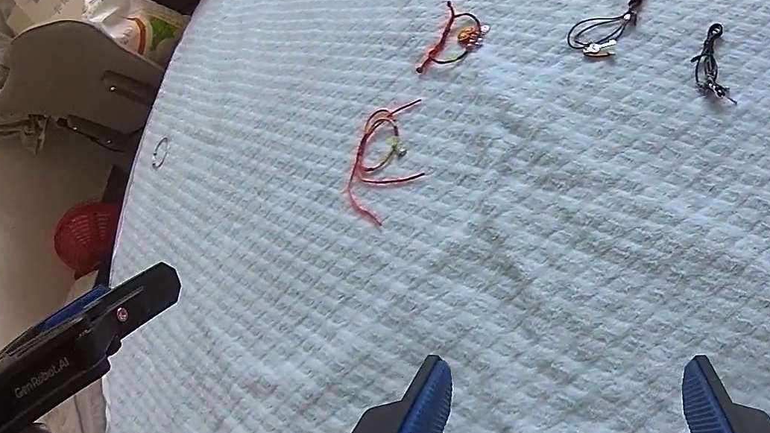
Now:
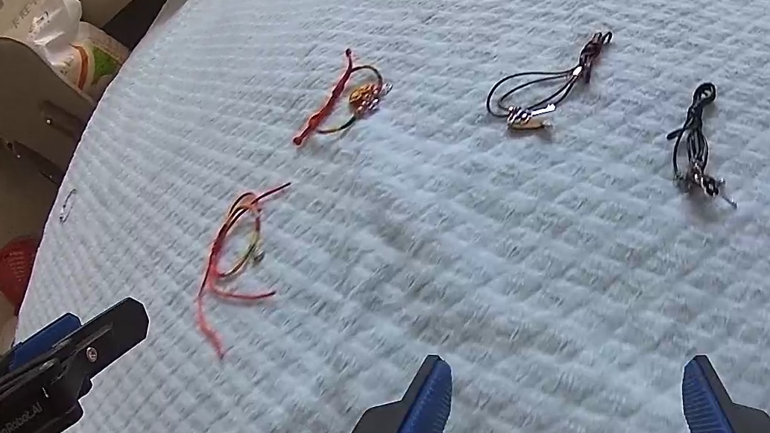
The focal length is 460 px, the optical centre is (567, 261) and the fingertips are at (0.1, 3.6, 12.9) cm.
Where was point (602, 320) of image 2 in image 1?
[657, 171]
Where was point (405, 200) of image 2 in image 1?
[520, 104]
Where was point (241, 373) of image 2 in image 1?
[399, 233]
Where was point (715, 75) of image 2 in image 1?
[722, 17]
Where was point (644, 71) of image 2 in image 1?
[673, 16]
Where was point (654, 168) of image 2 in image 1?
[683, 80]
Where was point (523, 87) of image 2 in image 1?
[591, 28]
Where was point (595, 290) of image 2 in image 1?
[651, 153]
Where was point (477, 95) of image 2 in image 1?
[558, 33]
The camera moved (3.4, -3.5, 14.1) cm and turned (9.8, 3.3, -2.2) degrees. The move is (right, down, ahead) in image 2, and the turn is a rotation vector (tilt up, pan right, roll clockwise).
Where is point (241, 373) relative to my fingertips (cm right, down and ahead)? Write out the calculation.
Same point in image 1: (399, 233)
Lens distortion: too large to triangulate
Estimated depth: about 22.1 cm
Right of the camera: about -19.8 cm
Down from the camera: about 6.8 cm
Offset = (right, down, depth) - fingertips = (-19.8, 6.8, 22.1) - (0.1, 3.6, 12.9) = (-19.9, 3.2, 9.2) cm
Between the fingers? no
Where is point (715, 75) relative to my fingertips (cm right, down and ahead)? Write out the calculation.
Same point in image 1: (722, 17)
Lens distortion: too large to triangulate
Estimated depth: about 27.8 cm
Right of the camera: about 9.9 cm
Down from the camera: about -12.5 cm
Offset = (right, down, depth) - fingertips = (9.9, -12.5, 27.8) - (0.1, 3.6, 12.9) = (9.8, -16.1, 14.9) cm
Between the fingers? no
